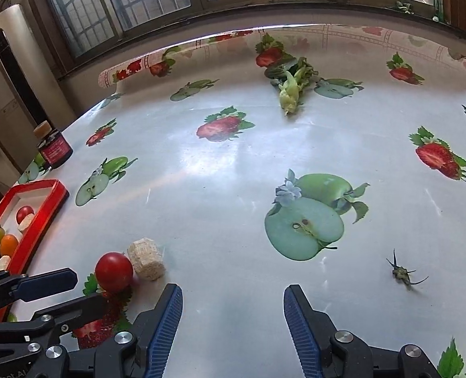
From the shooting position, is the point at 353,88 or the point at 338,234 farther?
the point at 353,88

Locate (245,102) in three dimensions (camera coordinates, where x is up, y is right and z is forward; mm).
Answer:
(129, 18, 353)

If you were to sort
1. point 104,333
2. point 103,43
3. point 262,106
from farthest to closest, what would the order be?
point 103,43 > point 262,106 > point 104,333

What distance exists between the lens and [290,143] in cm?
25.6

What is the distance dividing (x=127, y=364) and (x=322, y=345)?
0.063 metres

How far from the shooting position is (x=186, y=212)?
21.6cm

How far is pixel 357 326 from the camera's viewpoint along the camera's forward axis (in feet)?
0.387

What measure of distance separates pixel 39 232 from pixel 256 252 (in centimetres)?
27.3

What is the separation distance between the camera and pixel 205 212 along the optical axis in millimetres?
211

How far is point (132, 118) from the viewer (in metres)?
0.427

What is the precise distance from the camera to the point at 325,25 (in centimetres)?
37.6

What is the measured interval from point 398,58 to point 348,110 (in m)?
0.254

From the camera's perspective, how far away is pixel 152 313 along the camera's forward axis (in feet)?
0.269

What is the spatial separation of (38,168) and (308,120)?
0.511m

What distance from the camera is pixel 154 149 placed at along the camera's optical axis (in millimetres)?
314

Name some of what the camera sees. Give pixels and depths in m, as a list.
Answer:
- red-rimmed tray (40, 227): 0.244 m
- dried stem (401, 273): 0.133 m
- red cherry tomato (114, 272): 0.160 m
- beige cork-like block (146, 261): 0.163 m
- red label (55, 148): 0.375 m

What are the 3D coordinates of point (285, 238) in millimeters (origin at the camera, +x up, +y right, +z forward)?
(-35, 38, 176)

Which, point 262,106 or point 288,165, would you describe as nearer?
point 288,165
